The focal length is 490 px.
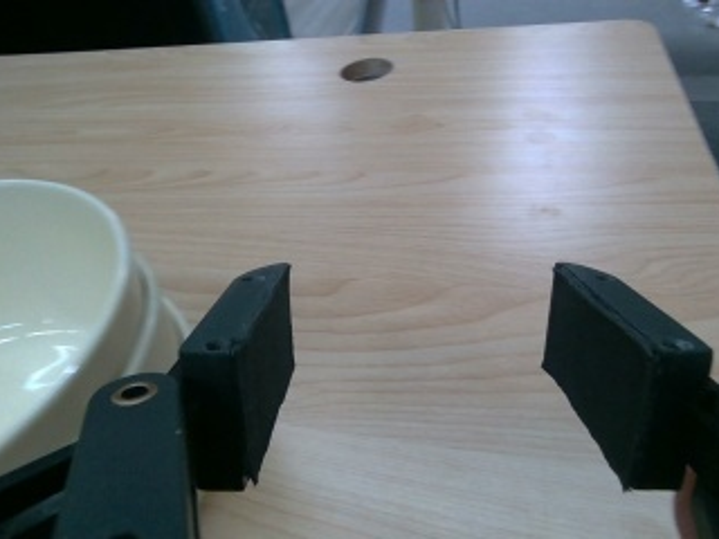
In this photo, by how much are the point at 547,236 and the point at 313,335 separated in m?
0.137

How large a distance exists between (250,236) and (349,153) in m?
0.100

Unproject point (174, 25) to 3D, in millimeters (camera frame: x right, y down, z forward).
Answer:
(-527, -696, 1408)

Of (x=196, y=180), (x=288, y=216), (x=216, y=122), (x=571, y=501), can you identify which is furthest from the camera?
(x=216, y=122)

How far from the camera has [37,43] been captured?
136.5 cm

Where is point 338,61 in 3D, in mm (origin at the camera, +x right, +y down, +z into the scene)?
(-20, -200, 470)

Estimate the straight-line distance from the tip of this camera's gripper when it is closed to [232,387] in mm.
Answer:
53

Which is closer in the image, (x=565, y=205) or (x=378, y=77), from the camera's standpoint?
(x=565, y=205)

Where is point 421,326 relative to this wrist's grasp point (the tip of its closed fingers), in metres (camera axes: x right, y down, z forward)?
(0.016, 0.021, 0.125)

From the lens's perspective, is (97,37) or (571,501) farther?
(97,37)

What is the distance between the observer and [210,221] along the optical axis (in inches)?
12.72

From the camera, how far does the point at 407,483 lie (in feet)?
0.611

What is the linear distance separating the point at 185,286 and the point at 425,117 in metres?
0.215

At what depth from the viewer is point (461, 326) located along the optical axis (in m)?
0.232

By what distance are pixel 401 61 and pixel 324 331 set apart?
12.13 inches

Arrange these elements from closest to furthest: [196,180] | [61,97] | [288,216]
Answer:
[288,216] → [196,180] → [61,97]

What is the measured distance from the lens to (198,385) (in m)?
0.072

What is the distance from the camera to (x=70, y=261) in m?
0.179

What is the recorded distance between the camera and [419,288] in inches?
9.96

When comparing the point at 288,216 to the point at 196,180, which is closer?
the point at 288,216

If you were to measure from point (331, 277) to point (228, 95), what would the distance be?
268 mm

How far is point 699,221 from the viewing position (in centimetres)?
25.3

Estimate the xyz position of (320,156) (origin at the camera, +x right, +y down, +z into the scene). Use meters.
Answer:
(-0.028, -0.083, 0.357)

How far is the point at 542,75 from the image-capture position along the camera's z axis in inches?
15.35

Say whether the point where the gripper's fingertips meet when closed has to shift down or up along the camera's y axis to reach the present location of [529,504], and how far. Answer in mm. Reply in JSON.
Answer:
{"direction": "down", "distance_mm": 79}

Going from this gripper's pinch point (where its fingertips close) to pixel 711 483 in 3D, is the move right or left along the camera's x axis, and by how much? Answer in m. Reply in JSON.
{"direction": "right", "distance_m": 0.034}

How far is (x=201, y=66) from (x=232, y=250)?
0.311 m
